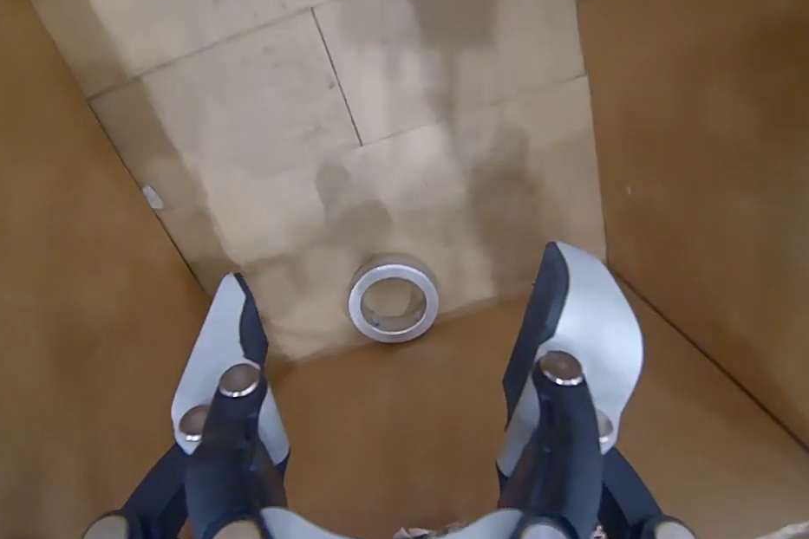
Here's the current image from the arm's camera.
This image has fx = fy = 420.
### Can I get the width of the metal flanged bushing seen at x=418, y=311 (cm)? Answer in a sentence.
I'd estimate 5.0 cm.

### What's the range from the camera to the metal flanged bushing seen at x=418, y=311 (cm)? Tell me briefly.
Somewhere near 24.6 cm.

